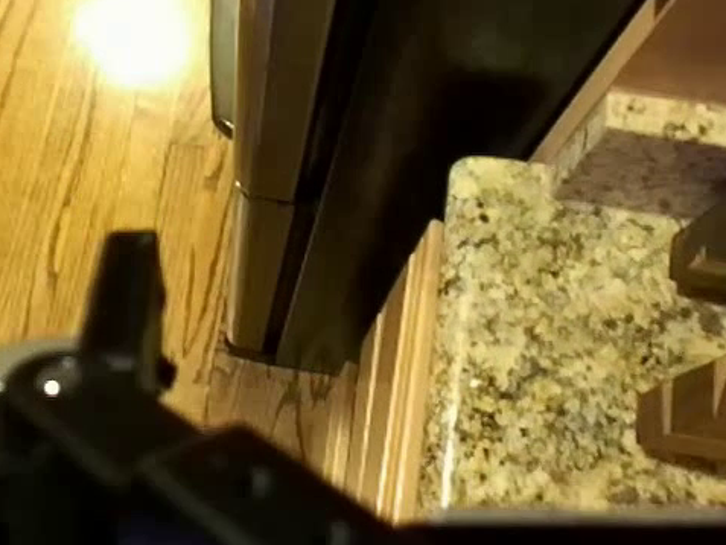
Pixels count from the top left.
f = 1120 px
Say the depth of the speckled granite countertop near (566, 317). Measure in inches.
23.9in
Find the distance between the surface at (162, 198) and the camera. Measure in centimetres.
160.4cm
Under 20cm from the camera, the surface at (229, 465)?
yep
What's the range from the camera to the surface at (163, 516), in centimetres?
9.1cm
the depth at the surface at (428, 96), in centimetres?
62.4cm
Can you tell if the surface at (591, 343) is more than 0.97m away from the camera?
nope
